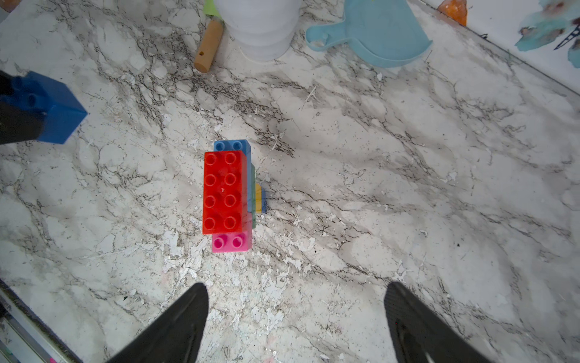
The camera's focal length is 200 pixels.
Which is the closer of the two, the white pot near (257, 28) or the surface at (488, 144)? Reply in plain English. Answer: Of the surface at (488, 144) and the white pot near (257, 28), the one nearer the lens is the white pot near (257, 28).
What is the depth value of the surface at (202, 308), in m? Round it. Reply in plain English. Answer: From where the picture was taken, the surface at (202, 308) is about 0.09 meters away.
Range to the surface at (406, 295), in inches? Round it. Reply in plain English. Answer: The depth of the surface at (406, 295) is 3 inches.
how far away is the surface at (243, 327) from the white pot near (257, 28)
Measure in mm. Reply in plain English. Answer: Straight-line distance, the white pot near (257, 28) to the surface at (243, 327): 362 millimeters.
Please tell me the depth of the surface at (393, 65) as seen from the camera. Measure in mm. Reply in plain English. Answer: From where the picture was taken, the surface at (393, 65) is about 315 millimeters away.
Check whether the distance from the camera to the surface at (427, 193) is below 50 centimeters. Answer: Yep.
